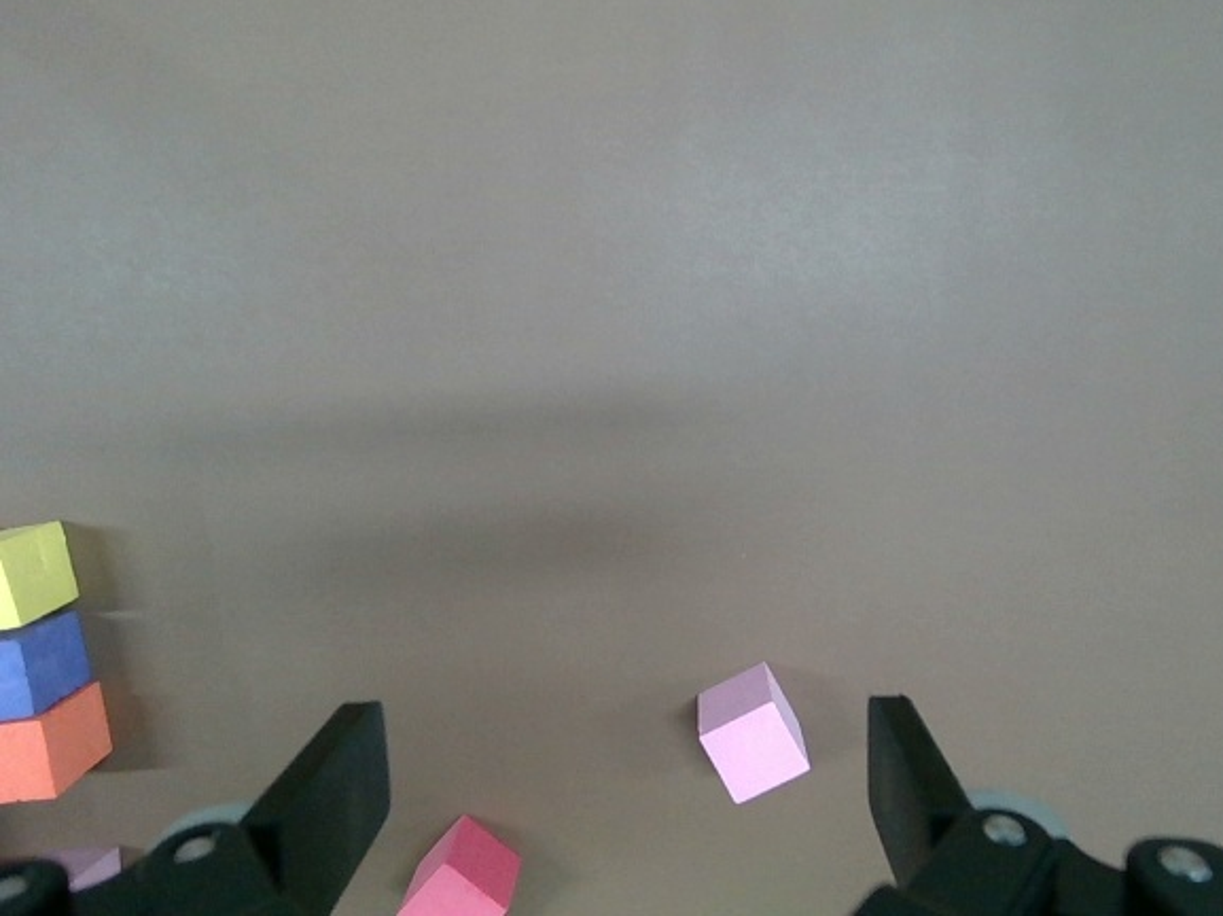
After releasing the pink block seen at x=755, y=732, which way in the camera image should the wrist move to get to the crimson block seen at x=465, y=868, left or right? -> left
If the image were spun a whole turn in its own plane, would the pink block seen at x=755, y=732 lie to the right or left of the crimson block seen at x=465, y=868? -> right
